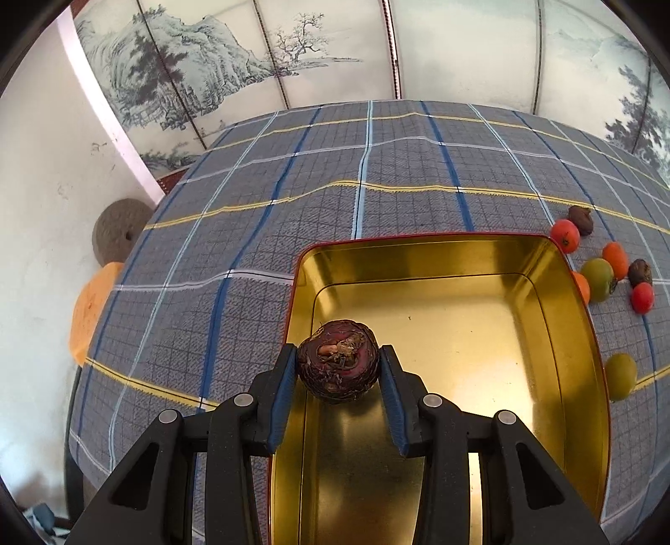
the spot at (124,377) depth value (cm): 18.4
the spot at (386,222) depth value (cm): 22.4
the spot at (503,362) depth value (cm): 14.2
